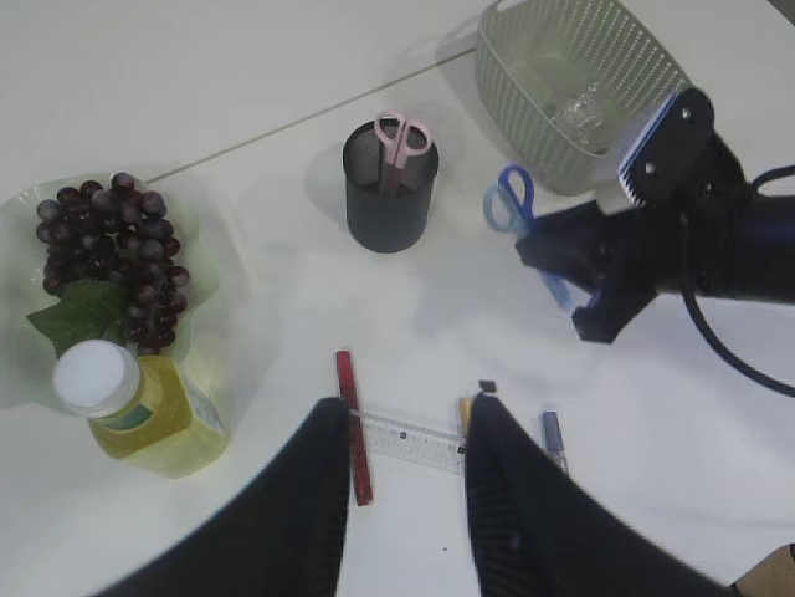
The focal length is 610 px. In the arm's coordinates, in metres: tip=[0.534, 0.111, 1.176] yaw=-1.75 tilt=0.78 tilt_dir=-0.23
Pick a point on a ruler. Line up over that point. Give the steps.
Ruler: at (410, 442)
Spot straight below the gripper: (372, 522)
Error right in the picture ≈ 0.030 m
Error up in the picture ≈ 0.064 m
Picture right, in the arm's axes = (cos(yaw), sin(yaw)) = (cos(-1.75), sin(-1.75)) = (-0.178, -0.984)
Picture up, in the arm's axes = (-sin(yaw), cos(yaw)) = (0.984, -0.178)
Move = error right · picture right + error up · picture up = 0.030 · (-0.178, -0.984) + 0.064 · (0.984, -0.178) = (0.058, -0.041) m
Goal = tip + move = (0.534, 0.111) + (0.058, -0.041) = (0.592, 0.070) m
Length of the move = √(0.058² + (-0.041)²) = 0.071 m
Lined up already (within 0.02 m)? 0.071 ≥ 0.02, so no
